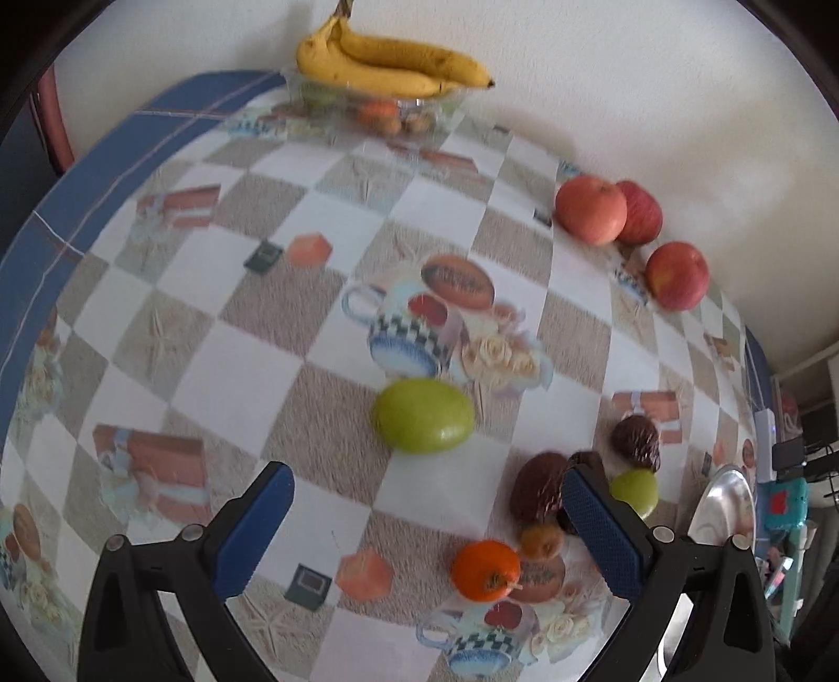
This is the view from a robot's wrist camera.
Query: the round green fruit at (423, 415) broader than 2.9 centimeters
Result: Yes.
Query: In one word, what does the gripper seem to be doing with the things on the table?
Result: Sorting
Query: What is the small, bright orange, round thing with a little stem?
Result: It looks like a small orange fruit, such as a tangerine.
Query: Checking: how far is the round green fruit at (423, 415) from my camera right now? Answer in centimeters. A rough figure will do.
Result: 15
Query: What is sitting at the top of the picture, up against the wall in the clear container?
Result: A bunch of bananas
